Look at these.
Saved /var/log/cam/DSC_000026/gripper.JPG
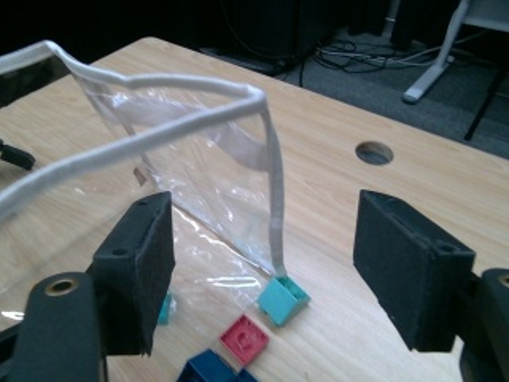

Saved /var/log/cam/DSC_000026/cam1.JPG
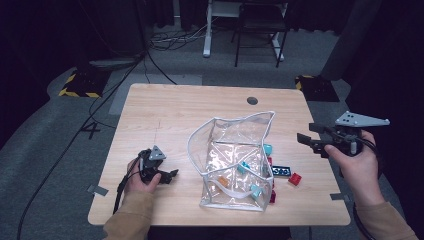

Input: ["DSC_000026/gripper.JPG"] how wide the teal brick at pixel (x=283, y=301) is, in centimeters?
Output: 4.1
